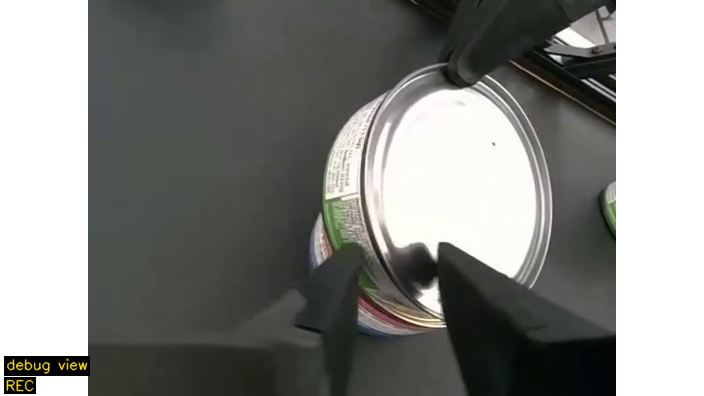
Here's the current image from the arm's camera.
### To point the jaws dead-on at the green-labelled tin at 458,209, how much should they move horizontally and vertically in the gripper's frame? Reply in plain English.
Move 2.3 cm to the right and 1.2 cm up to align with the green-labelled tin at 458,209.

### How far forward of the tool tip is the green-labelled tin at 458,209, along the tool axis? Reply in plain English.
1.6 cm or so.

